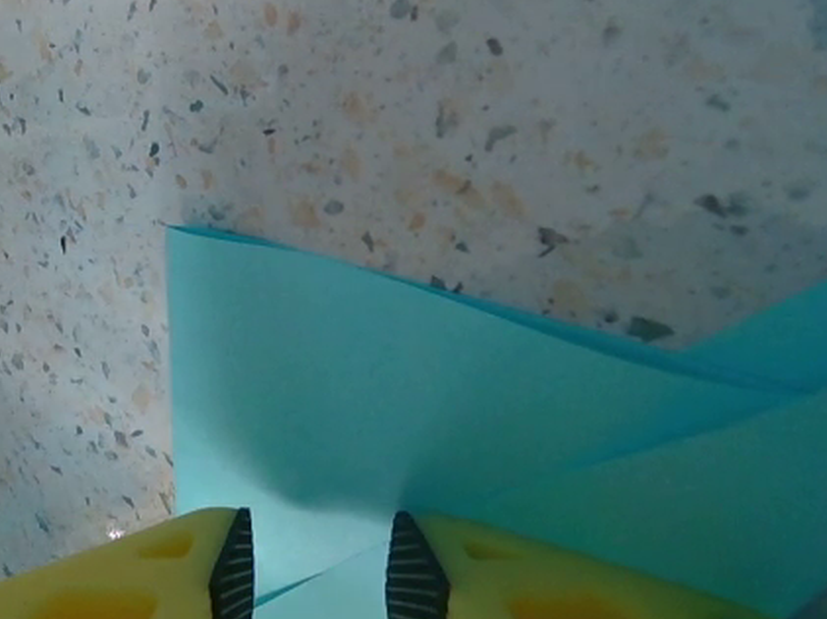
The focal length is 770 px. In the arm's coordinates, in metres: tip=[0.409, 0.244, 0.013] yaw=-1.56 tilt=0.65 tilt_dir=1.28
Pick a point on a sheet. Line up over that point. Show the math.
Sheet: pixel (472, 411)
Going straight down, the gripper lands at: (352, 524)
Gap right in the image ≈ 0.015 m
Gap up in the image ≈ 0.021 m
Image right, in the arm's axes = (cos(yaw), sin(yaw)) = (cos(-1.56), sin(-1.56)) = (0.011, -1.000)
Image up, in the arm's axes = (-sin(yaw), cos(yaw)) = (1.000, 0.011)
Move = gap right * image right + gap up * image up = 0.015 * (0.011, -1.000) + 0.021 * (1.000, 0.011) = (0.021, -0.015) m
New position = tip + move = (0.409, 0.244) + (0.021, -0.015) = (0.430, 0.229) m
Length of the move = sqrt(0.021^2 + (-0.015)^2) = 0.026 m
Lined up already (within 0.02 m)? 0.026 >= 0.02, so no
